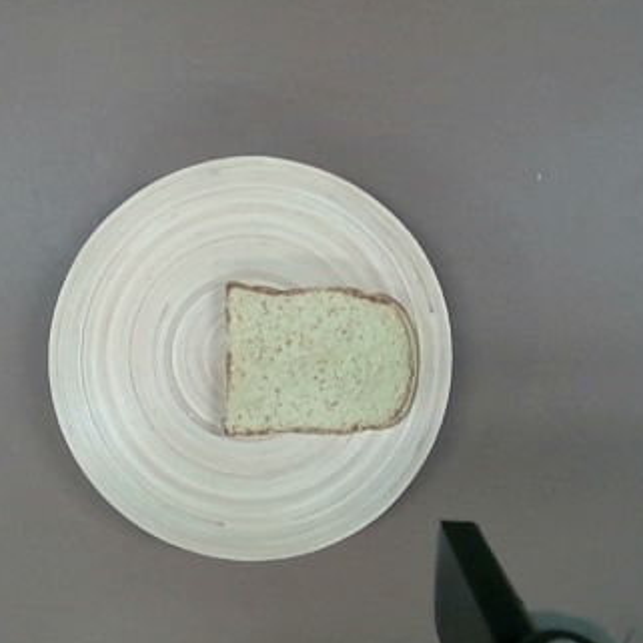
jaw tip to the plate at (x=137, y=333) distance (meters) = 0.443
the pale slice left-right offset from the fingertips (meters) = 0.057 to the right
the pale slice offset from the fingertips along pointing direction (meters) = 0.417
